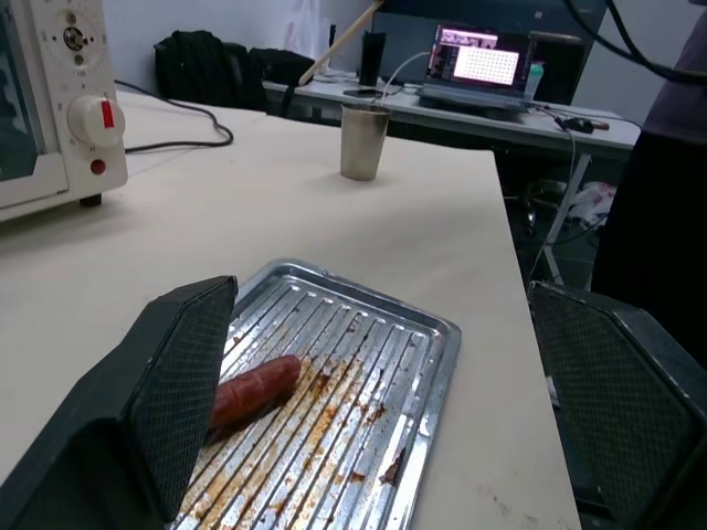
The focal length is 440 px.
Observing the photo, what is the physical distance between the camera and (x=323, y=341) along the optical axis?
10.30 inches

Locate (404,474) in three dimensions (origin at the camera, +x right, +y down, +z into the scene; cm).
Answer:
(2.5, 9.3, 19.3)

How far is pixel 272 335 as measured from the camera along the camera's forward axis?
26.1cm

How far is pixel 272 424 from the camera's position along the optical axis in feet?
0.68

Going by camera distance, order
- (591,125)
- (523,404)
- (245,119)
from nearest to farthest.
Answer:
(523,404) → (245,119) → (591,125)

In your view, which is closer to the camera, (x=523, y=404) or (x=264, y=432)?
(x=264, y=432)

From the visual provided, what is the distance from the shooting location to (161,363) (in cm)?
6.4

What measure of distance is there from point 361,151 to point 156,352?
0.50m

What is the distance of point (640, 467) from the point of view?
0.07 metres

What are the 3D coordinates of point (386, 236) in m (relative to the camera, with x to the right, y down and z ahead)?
(0.036, -0.028, 0.418)

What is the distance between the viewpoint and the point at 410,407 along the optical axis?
22.7cm

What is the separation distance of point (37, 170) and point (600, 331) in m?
0.38

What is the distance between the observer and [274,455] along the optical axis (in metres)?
0.19

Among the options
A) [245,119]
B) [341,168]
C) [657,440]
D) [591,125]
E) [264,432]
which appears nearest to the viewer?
[657,440]

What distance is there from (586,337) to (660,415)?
0.065ft

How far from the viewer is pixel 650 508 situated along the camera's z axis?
6.4 cm

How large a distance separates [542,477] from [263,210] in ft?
1.09

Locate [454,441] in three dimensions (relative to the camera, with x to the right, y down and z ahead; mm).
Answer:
(53, 87, 215)

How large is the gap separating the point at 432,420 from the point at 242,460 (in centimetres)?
9.4

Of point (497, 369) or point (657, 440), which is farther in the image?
point (497, 369)

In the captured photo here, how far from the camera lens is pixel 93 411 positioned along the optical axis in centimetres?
5.7

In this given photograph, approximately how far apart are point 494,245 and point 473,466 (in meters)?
0.27

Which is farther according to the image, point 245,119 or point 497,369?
point 245,119
